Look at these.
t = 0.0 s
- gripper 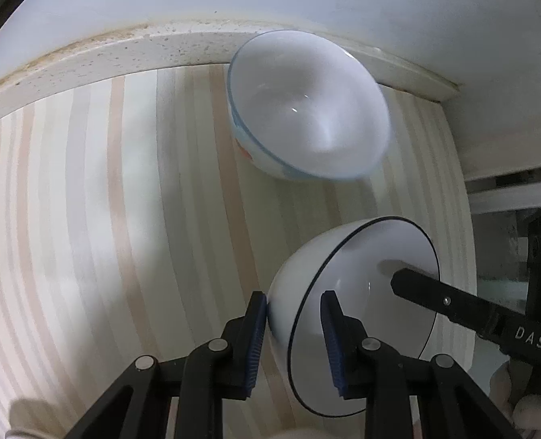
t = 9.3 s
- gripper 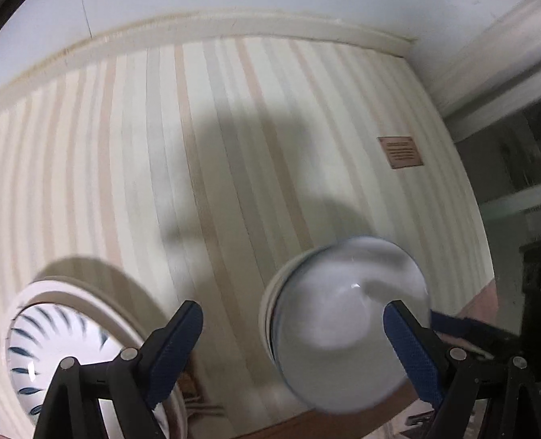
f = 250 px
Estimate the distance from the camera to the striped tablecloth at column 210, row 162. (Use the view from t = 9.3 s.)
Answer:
25.3 centimetres
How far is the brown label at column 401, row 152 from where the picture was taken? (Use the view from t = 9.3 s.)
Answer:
32.7 centimetres
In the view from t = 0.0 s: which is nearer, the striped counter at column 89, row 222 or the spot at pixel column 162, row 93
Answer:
The striped counter at column 89, row 222
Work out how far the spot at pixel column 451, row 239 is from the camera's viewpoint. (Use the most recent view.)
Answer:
31.1 centimetres
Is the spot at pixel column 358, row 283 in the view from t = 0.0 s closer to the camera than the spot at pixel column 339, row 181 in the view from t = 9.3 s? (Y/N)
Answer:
Y
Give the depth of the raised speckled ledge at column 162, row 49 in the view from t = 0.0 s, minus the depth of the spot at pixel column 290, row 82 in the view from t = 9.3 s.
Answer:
-14.3 centimetres
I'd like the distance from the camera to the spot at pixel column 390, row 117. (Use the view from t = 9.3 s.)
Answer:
34.2 centimetres
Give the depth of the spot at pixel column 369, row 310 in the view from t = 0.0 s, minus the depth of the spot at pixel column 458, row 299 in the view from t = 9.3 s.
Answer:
-13.7 centimetres
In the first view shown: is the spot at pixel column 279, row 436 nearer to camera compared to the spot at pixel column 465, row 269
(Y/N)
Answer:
Y
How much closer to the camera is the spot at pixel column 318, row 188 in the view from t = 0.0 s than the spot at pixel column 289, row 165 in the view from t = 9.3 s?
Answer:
5.8 centimetres
